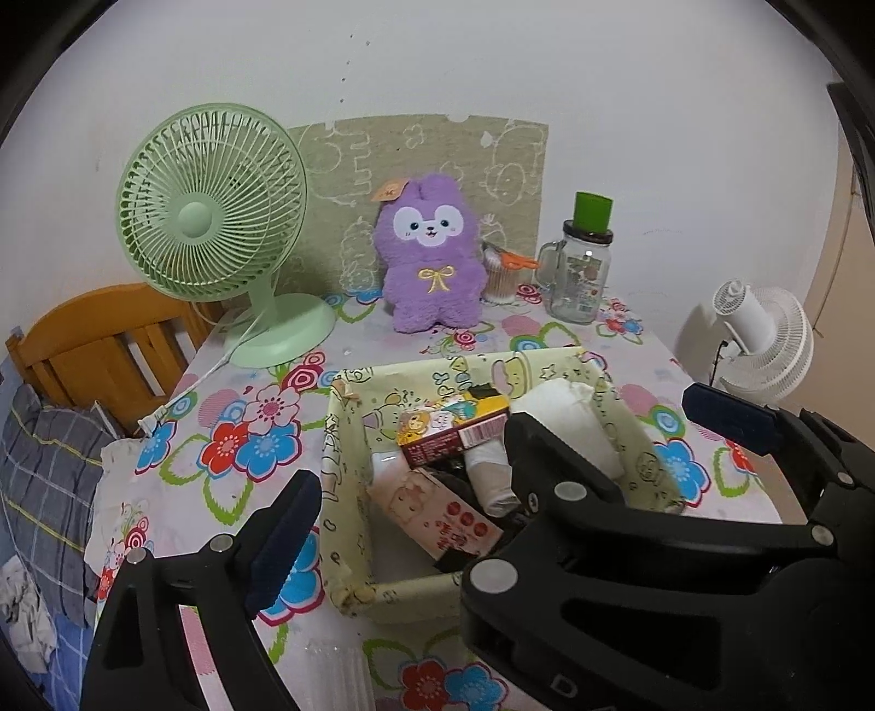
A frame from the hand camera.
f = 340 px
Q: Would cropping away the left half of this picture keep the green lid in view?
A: Yes.
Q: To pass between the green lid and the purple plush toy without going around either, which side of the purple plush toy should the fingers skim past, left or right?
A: Right.
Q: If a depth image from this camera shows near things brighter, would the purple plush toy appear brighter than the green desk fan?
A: No.
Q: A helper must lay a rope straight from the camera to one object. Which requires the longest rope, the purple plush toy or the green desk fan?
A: The purple plush toy.
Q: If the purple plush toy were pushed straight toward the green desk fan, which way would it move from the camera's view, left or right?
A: Left.
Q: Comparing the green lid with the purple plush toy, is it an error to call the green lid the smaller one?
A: No.
